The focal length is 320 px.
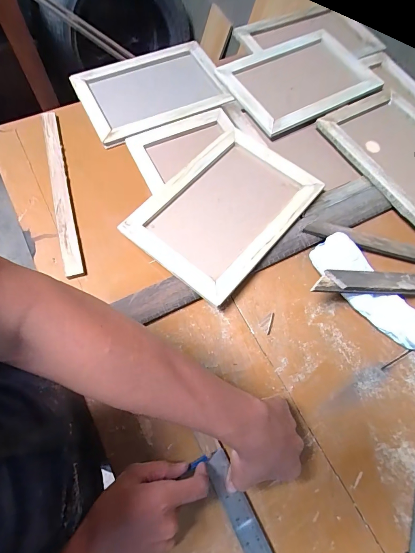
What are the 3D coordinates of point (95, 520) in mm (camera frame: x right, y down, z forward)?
(-107, 233, 305)

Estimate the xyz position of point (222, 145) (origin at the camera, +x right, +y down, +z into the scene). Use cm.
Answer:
(2.8, -24.0, 58.6)

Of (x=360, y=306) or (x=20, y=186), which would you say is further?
(x=20, y=186)

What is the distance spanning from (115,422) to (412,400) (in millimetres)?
409

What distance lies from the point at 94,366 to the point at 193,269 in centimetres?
27.5

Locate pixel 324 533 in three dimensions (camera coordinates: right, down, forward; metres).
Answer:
(0.142, 0.311, 0.385)

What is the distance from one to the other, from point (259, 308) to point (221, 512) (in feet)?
0.874

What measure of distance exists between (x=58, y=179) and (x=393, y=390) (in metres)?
0.629

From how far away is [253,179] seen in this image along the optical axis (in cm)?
56.8

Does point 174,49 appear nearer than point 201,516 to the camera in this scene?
No

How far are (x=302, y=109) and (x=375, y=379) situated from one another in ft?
1.663

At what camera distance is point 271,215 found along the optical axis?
0.532 meters

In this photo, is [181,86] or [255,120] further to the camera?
[181,86]

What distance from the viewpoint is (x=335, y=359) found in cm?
46.7

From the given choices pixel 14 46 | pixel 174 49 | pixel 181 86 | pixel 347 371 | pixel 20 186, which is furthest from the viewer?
pixel 14 46

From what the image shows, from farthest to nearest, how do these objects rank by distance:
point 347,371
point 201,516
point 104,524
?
point 347,371 > point 201,516 > point 104,524

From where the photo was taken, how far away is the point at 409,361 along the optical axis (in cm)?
47.1

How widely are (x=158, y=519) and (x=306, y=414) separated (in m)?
0.229

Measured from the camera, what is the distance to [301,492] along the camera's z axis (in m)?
0.402

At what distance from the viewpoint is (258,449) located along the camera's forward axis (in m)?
0.308

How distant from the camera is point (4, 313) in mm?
189

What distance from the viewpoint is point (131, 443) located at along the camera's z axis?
417 millimetres

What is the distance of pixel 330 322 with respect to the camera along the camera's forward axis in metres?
0.488
